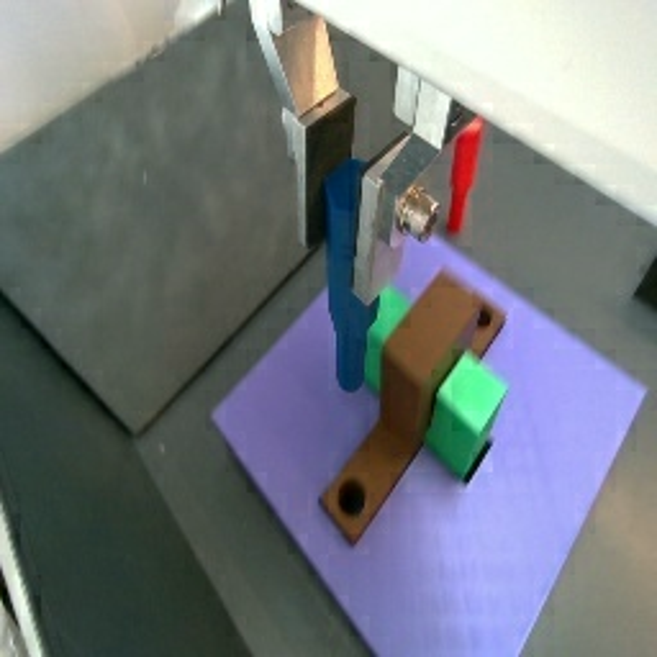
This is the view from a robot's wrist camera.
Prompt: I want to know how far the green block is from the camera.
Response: 9.3 inches

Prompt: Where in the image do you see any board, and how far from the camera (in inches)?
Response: [527, 527], 10.0 inches

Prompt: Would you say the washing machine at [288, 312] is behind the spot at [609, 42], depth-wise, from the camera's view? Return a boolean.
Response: I can't tell, because I don't see any washing machine.

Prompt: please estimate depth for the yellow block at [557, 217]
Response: No yellow block in view, so I can't say.

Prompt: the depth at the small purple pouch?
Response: I can't find the small purple pouch in this picture.

